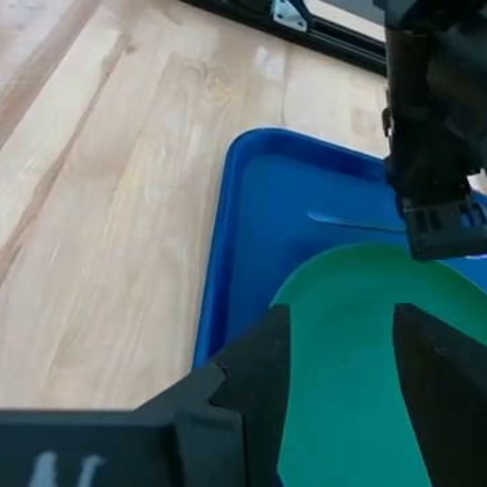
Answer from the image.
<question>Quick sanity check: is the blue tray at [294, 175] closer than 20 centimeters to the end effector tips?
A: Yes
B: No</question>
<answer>B: No</answer>
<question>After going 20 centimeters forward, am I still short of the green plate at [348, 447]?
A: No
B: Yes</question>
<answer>A: No</answer>
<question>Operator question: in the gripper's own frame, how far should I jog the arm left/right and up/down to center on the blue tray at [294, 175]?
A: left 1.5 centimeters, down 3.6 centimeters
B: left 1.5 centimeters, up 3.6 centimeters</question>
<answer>A: left 1.5 centimeters, down 3.6 centimeters</answer>
